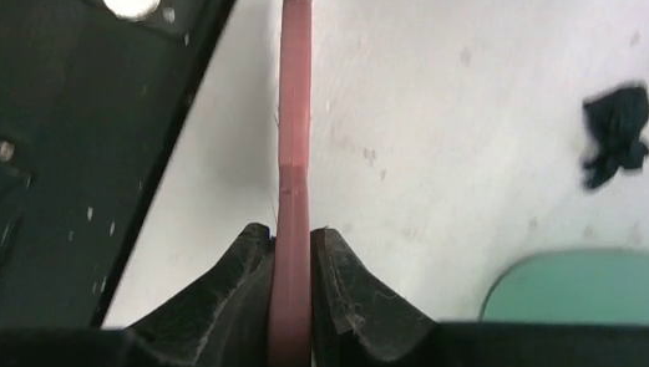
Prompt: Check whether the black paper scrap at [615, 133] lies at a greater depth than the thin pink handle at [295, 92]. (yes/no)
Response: Yes.

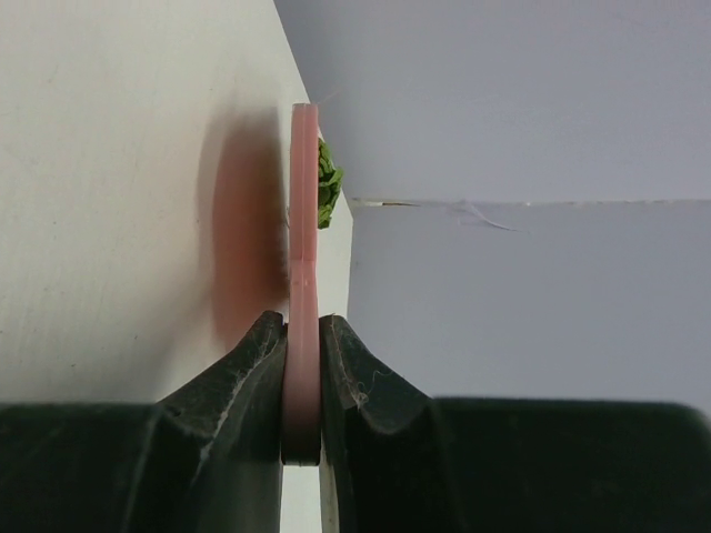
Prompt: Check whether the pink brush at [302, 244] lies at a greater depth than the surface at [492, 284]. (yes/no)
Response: No.

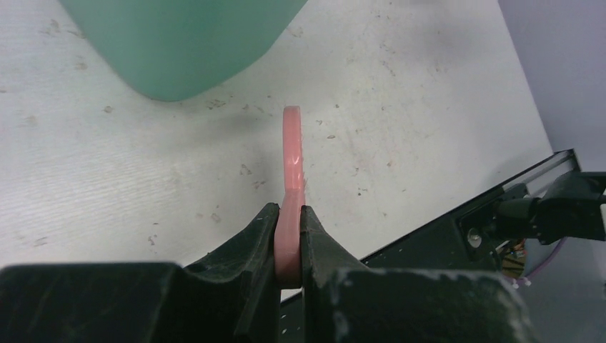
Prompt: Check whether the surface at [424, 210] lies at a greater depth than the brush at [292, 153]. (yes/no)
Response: Yes.

